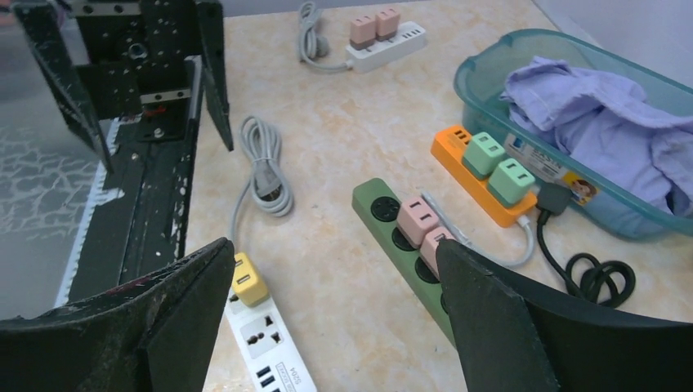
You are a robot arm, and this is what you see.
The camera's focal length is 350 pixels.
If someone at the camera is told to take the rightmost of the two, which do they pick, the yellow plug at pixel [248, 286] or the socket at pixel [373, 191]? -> the socket
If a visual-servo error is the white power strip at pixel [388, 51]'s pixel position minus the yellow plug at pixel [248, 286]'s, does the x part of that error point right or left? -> right
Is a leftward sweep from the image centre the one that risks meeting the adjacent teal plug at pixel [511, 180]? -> no
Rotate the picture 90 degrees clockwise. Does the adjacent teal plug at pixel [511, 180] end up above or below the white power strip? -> below
